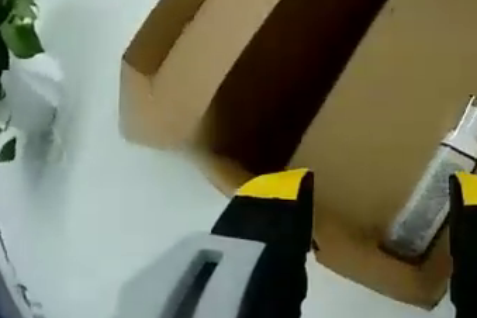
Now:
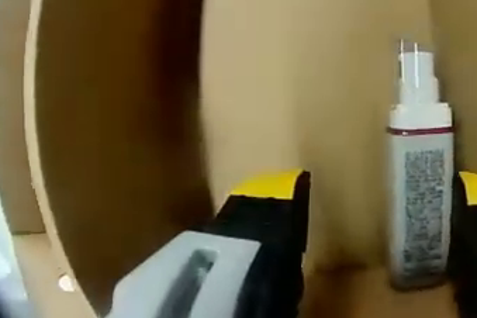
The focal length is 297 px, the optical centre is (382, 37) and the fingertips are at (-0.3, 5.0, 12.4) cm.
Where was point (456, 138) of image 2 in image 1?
[476, 167]
